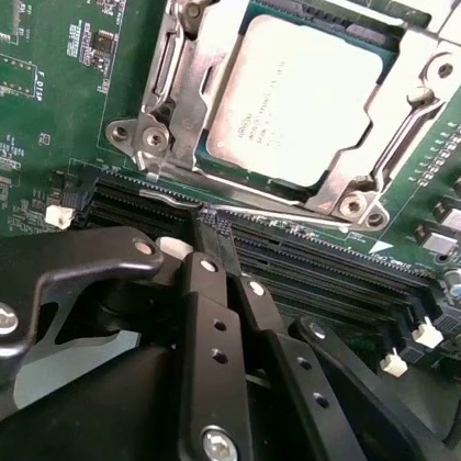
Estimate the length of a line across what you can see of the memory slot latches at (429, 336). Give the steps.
Physical span ≈ 1.0 cm
Endpoints: (418, 327), (439, 344)
Span in the image = √((439 - 418)² + (344 - 327)²) = 27 px
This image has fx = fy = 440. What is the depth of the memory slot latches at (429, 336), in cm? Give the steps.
Distance = focal length · physical span / span in the image = 440 · 1.0 / 27 = 16.3 cm
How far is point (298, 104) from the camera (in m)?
0.12
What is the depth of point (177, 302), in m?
0.11
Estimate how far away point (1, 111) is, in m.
0.15
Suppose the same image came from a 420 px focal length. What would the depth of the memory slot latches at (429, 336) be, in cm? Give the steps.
Distance = focal length · physical span / span in the image = 420 · 1.0 / 27 = 15.6 cm
